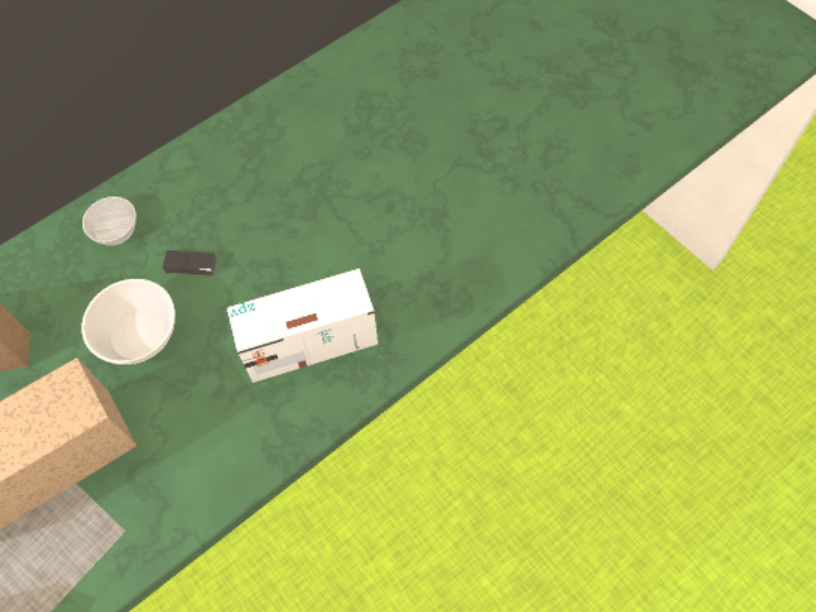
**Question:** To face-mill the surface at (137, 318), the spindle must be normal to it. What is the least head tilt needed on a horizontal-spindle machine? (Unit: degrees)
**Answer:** 89

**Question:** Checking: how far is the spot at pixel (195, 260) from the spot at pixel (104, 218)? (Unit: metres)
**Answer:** 0.156

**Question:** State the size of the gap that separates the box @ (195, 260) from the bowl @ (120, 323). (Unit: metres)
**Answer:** 0.044

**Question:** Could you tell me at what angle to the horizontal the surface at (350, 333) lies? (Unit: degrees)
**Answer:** 90

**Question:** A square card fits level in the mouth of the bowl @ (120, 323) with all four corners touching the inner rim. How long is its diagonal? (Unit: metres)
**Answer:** 0.107

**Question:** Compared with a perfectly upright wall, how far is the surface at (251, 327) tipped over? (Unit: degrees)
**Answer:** 90

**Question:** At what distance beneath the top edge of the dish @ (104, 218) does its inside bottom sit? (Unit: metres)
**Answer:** 0.020

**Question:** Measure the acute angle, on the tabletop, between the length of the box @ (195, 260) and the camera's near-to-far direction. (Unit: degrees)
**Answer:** 84

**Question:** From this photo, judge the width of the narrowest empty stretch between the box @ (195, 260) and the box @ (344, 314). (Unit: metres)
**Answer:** 0.106

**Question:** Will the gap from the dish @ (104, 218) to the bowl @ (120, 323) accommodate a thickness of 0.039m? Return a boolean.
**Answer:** true

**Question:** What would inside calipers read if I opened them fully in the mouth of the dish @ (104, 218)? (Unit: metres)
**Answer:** 0.068

